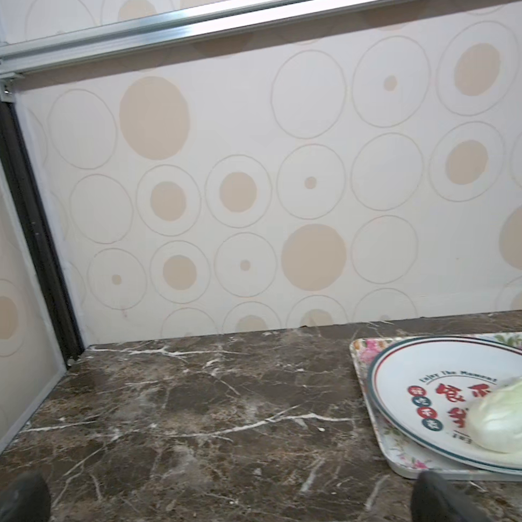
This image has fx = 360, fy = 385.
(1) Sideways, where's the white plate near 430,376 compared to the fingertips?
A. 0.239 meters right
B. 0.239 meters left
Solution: A.
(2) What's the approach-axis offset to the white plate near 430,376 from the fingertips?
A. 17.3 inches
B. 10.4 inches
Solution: B.
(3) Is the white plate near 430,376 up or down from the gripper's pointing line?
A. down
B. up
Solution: A.
